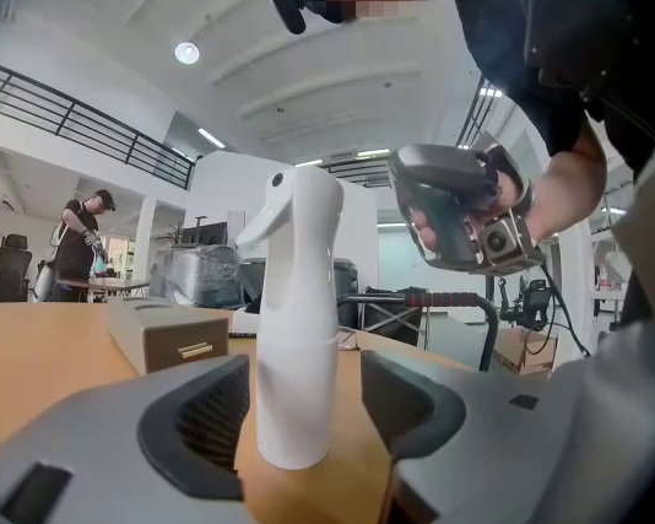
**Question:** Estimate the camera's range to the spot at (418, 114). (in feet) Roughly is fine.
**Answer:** 17

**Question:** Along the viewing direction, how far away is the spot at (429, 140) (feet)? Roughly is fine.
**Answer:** 21

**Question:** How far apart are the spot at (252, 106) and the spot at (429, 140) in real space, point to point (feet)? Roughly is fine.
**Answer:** 23

